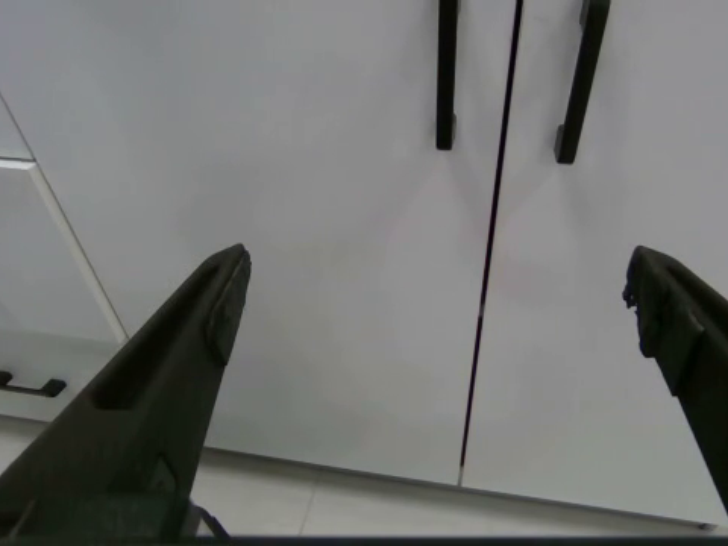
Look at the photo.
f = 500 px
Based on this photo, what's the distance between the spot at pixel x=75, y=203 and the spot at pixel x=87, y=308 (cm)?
About 15.3 centimeters
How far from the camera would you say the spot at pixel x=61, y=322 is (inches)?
About 23.5 inches
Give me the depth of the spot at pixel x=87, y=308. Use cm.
About 56.7 centimeters
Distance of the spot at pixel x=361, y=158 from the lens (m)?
About 0.364 meters
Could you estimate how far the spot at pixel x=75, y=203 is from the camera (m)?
About 0.462 meters
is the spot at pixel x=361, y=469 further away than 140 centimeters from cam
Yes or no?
No
